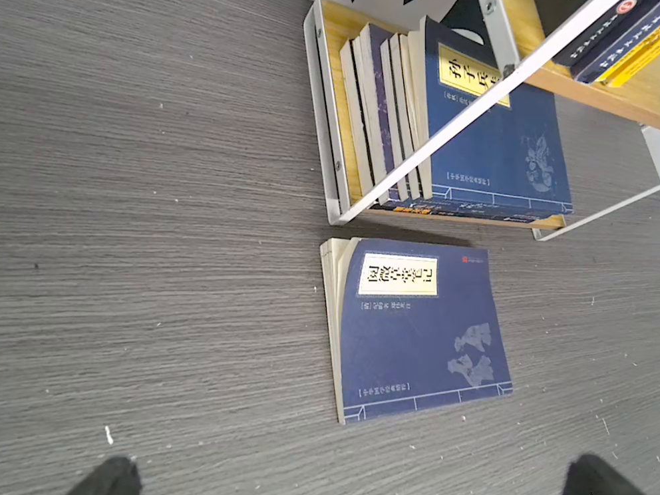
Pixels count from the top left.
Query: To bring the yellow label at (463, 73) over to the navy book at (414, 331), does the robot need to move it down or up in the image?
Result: Down.
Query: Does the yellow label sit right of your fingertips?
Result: Yes.
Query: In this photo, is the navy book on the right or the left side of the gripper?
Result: Right.
